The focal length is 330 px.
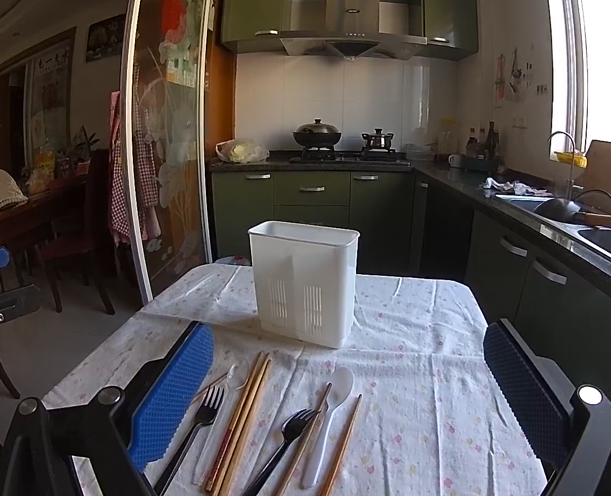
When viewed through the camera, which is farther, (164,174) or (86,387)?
(164,174)

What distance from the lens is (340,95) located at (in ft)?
7.518

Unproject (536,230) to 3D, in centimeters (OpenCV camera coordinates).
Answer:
(56.6, -3.8, 68.0)

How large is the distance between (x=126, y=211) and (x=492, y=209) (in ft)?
4.331

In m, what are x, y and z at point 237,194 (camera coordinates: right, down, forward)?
(-0.425, -0.329, 2.036)

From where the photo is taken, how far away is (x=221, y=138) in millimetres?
2197

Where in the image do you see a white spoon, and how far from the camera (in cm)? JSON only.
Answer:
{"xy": [329, 423], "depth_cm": 31.4}

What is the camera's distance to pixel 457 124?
7.244ft

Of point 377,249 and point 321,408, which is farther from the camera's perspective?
point 377,249

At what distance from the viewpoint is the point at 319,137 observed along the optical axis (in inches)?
80.92

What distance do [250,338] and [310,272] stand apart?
145 millimetres

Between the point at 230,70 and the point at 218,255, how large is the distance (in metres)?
1.358

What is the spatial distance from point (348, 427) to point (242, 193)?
72.81 inches

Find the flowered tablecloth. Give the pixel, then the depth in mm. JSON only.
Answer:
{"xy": [418, 418], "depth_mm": 317}

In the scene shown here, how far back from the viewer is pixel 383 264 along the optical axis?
7.091 ft

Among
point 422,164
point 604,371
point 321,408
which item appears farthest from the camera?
point 422,164

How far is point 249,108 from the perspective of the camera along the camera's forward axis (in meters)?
2.366

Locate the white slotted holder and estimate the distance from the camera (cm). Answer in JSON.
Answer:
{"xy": [303, 283], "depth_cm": 43.1}

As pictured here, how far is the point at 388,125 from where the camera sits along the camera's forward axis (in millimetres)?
2342

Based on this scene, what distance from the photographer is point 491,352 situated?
9.1 cm
